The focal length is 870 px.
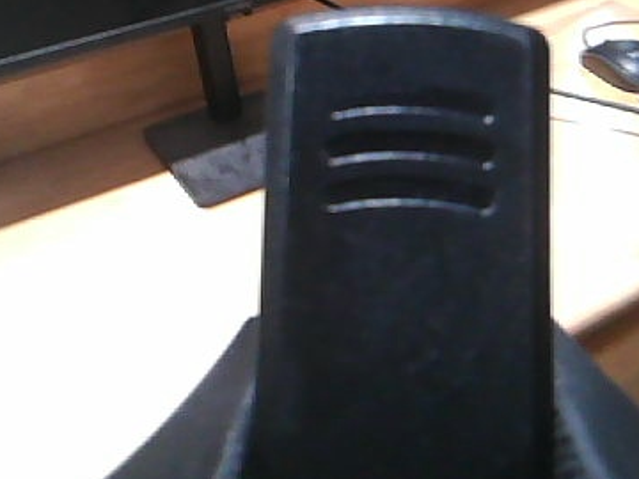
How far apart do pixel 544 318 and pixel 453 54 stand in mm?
30

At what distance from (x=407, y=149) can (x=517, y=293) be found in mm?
19

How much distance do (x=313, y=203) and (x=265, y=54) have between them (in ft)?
3.093

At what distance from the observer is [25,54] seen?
2.353 ft

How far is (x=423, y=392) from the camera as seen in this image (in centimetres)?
8.9

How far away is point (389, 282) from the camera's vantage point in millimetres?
91

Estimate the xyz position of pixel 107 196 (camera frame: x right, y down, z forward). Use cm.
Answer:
(-20.0, -4.2, 84.8)

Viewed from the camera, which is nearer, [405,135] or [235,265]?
[405,135]

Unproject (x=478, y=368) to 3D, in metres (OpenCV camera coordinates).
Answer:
(0.016, 0.013, 0.090)

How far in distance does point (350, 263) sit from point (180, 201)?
0.743m

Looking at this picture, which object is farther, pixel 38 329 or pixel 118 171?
pixel 118 171

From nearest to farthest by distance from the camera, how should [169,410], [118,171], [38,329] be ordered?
[169,410]
[38,329]
[118,171]

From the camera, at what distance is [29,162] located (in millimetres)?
919

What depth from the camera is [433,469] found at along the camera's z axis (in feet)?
0.274

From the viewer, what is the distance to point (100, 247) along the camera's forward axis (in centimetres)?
77.9

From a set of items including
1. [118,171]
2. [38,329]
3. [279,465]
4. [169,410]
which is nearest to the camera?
[279,465]

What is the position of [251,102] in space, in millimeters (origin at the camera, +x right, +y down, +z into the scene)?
(-75, -151, 956)

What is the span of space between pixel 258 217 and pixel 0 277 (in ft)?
0.708

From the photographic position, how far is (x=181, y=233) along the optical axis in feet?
2.562

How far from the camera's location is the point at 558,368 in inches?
3.83

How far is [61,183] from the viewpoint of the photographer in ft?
2.880

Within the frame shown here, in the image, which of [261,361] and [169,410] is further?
[169,410]

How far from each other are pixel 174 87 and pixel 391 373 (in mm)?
918
